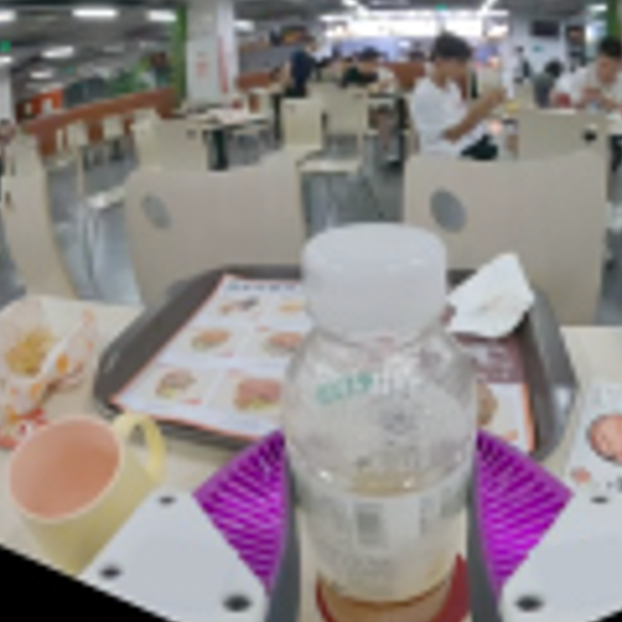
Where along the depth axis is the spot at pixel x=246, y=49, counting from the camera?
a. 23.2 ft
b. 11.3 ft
a
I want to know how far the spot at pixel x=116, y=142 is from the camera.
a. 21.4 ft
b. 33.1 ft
a
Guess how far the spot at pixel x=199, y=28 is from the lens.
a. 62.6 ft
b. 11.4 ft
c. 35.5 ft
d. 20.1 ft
d
